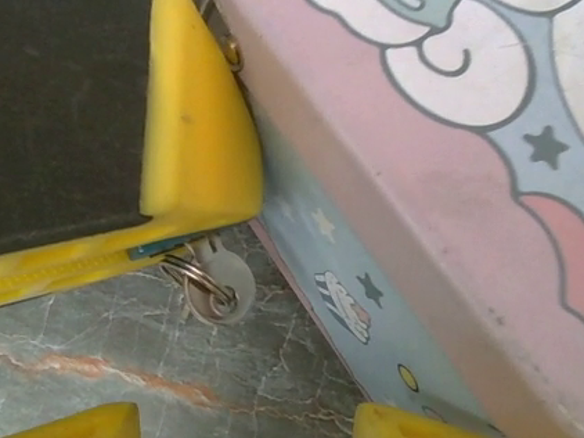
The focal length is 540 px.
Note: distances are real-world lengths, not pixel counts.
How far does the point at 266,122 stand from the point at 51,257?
40 mm

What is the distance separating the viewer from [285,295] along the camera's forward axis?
0.16 metres

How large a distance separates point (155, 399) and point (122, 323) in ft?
0.08

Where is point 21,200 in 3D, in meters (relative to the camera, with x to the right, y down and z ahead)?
(-0.030, -0.002, 0.057)

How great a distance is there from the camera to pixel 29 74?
5.9 centimetres

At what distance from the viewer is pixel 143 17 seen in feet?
0.23

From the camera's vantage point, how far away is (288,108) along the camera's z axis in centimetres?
8.0

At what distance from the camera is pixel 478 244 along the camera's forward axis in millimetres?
65

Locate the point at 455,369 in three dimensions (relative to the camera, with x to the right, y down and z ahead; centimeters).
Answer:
(2.3, 2.1, 7.9)

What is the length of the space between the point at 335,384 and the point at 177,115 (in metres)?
0.10

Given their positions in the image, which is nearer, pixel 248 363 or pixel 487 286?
pixel 487 286

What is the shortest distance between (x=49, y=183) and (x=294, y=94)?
36 millimetres

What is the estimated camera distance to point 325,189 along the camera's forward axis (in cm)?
8.4

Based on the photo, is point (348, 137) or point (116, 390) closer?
point (348, 137)

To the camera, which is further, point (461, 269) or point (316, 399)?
point (316, 399)

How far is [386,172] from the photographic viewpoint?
0.07 meters

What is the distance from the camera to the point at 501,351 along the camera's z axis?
0.07 m
